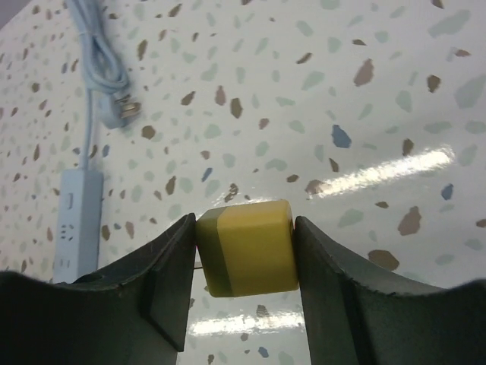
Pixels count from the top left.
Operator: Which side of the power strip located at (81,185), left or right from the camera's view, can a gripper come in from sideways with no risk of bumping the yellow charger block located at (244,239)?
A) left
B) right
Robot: A)
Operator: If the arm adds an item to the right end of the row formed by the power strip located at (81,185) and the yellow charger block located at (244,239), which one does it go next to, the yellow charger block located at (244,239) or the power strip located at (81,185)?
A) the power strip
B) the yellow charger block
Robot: B)
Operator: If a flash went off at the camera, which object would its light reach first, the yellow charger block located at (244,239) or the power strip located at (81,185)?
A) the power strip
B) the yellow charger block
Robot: B)
